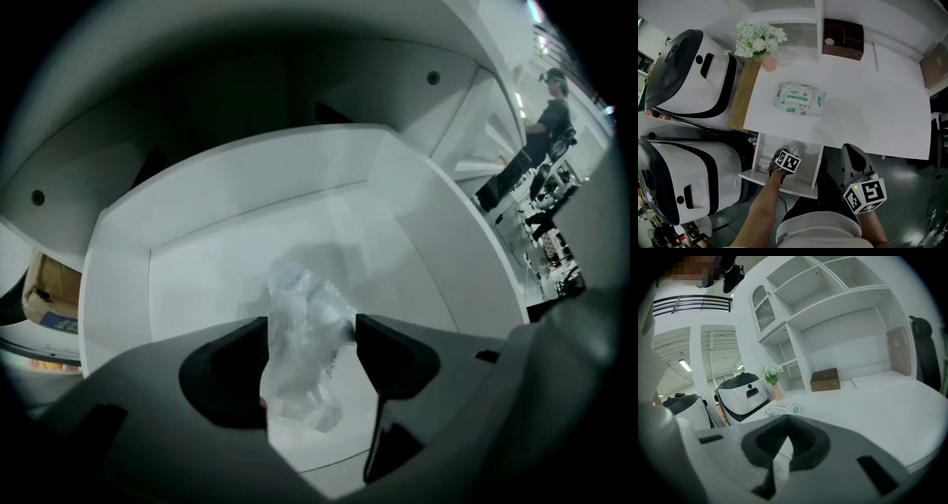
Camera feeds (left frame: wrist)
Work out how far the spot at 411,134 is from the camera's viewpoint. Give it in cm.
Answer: The camera is 12.3 centimetres from the spot at 411,134.
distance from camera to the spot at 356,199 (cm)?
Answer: The depth is 17.7 centimetres.
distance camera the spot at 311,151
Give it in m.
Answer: About 0.126 metres.
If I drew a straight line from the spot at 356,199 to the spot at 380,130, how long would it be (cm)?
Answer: They're about 8.4 centimetres apart.
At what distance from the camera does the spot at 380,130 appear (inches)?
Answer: Looks like 4.9 inches.
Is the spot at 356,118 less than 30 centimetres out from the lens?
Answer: Yes
